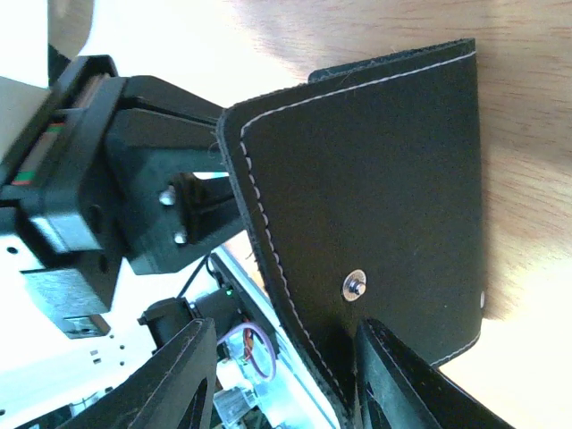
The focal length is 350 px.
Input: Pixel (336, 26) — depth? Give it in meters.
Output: Approximately 0.142 meters.
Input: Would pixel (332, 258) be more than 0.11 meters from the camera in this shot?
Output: No.
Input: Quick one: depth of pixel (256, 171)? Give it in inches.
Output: Approximately 2.8 inches.
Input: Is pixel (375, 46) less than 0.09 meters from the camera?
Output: No.
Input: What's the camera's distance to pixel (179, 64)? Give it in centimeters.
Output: Approximately 34.5 centimeters.
